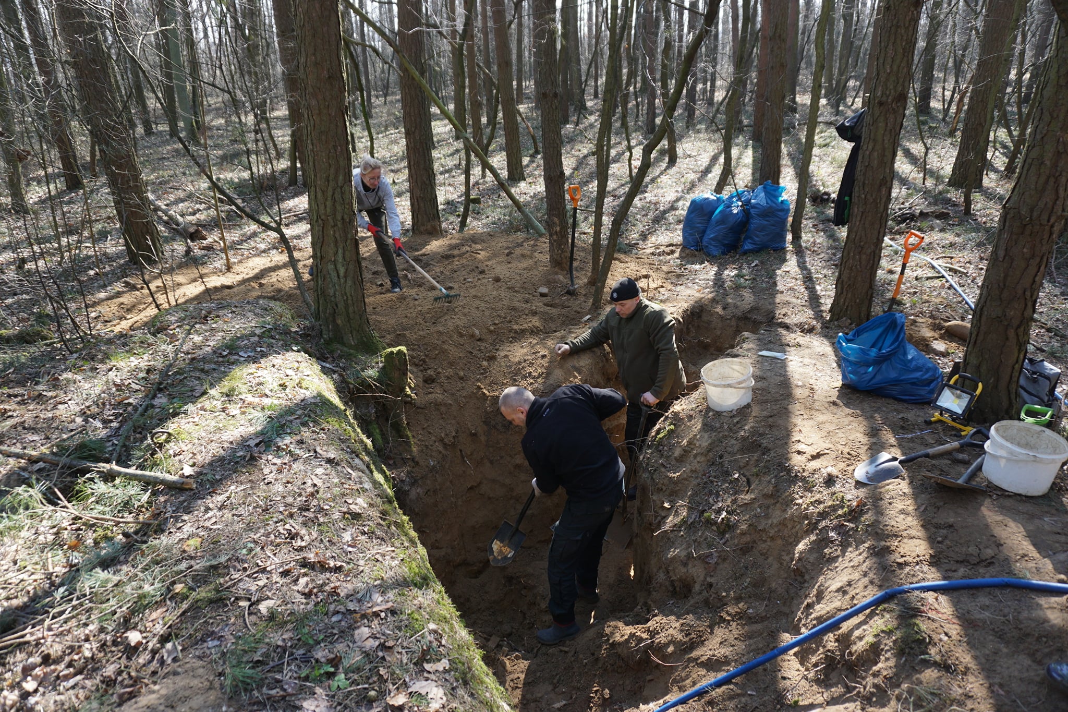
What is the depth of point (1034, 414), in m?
3.934
